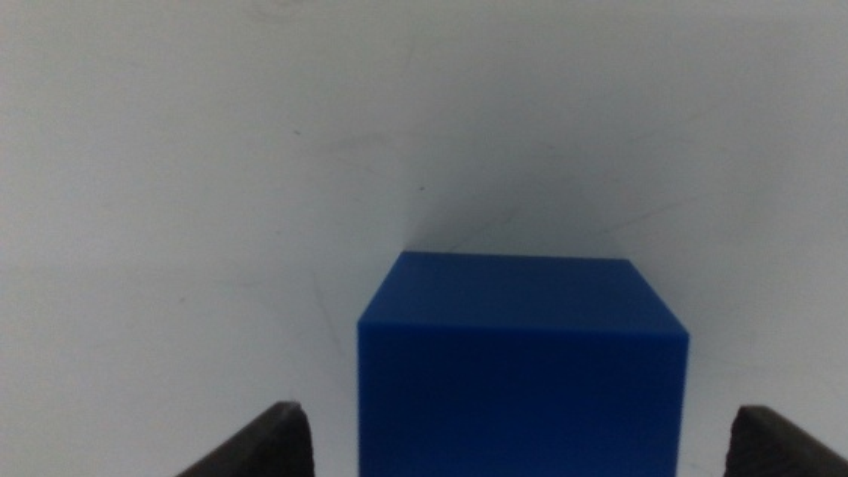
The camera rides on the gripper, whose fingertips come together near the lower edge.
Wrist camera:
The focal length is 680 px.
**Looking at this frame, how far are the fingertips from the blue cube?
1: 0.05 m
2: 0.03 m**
2

